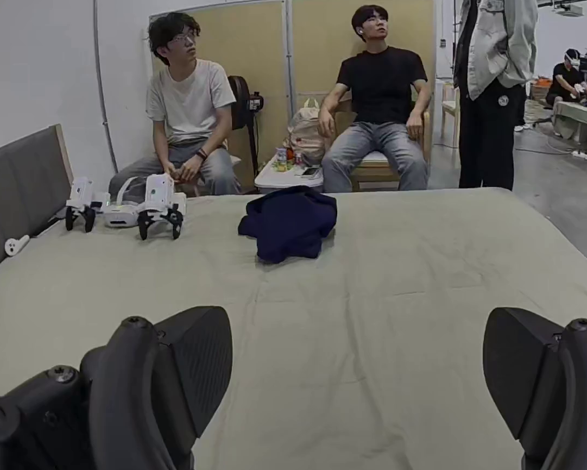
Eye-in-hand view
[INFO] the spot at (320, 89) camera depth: 189 cm
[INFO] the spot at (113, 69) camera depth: 154 cm
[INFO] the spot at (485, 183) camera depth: 123 cm
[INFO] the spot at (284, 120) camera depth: 201 cm
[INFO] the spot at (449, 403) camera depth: 41 cm
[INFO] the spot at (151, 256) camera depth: 90 cm
